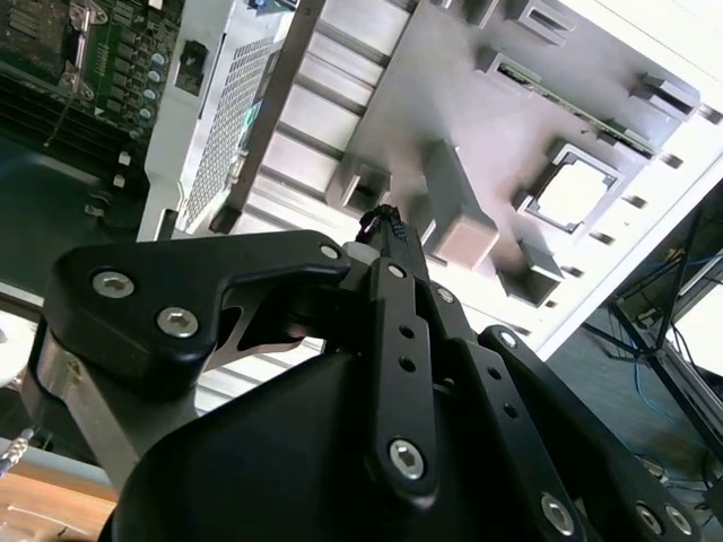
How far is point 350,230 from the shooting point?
0.403 metres

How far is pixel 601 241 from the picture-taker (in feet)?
1.313

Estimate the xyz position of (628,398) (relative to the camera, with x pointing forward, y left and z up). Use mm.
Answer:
(1652, -1002, -487)

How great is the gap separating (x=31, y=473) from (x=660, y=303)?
1.633 m

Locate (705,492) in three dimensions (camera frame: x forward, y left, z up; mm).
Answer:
(1852, -1444, -943)

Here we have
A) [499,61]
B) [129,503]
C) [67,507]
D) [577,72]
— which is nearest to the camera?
[129,503]

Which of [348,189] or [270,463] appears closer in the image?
[270,463]

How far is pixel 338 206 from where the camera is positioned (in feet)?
1.253

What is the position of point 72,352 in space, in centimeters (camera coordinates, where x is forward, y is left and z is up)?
(7.4, 4.8, -1.4)

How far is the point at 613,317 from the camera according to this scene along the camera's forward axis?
1.298 m

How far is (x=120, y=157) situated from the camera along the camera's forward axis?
1.097 feet

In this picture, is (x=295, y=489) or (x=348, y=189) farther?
(x=348, y=189)

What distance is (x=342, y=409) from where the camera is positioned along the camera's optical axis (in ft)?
0.255

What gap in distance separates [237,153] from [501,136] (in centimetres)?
20.1

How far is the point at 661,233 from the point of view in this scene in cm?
38.9

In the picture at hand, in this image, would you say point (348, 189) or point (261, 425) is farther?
point (348, 189)

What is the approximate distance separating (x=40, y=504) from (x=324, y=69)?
100.4cm

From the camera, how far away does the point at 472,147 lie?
0.352 m

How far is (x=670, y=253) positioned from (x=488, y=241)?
1.374 m

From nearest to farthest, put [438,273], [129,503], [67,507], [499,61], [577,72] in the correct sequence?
1. [129,503]
2. [499,61]
3. [577,72]
4. [438,273]
5. [67,507]

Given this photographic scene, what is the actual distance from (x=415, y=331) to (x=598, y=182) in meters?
0.315

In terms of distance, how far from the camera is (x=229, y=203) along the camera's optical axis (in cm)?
37.1

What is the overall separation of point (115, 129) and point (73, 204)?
0.215ft
